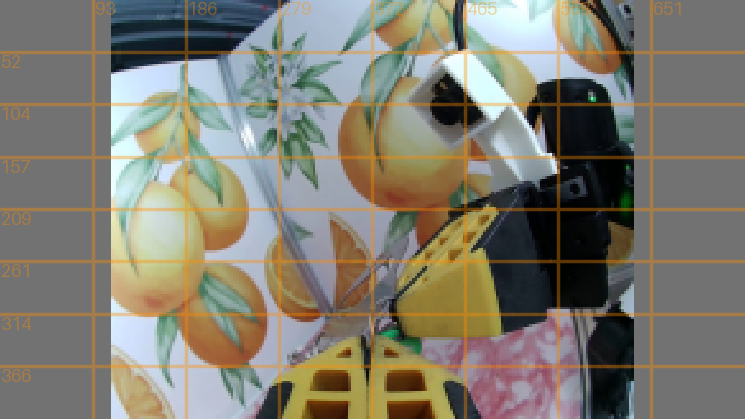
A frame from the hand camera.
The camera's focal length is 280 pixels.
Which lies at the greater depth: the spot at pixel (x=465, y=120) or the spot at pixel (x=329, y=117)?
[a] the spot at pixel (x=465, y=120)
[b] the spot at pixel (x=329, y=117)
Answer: [b]
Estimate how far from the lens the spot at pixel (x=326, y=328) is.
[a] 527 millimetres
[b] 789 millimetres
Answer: [b]
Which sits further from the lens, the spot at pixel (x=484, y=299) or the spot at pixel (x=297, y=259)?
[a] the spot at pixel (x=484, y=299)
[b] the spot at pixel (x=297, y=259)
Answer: [b]
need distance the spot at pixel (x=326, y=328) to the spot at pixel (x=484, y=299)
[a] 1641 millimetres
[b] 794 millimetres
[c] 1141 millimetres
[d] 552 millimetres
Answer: [b]
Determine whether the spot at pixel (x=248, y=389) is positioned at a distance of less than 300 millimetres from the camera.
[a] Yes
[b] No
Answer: [b]
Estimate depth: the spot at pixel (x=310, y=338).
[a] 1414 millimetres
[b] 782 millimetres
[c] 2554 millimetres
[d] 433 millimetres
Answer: [b]
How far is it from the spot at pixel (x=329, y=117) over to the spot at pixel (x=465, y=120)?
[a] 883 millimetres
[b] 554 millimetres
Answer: [b]
